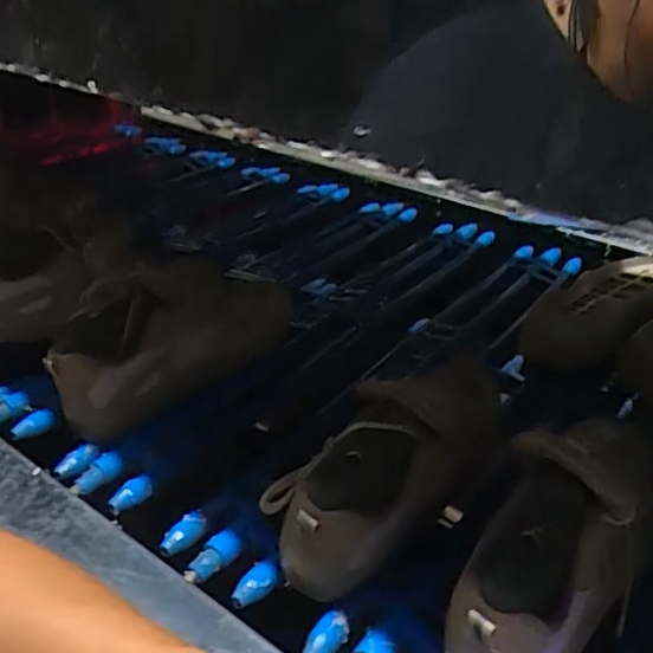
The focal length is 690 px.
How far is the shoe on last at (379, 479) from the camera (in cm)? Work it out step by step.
Edges: (482, 361), (286, 581)
Real size ≈ 22.5 cm
Apparent size = √((482 - 286)² + (581 - 361)²) = 295 px
Distance = focal length · real size / apparent size = 690 · 22.5 / 295 = 52.6 cm
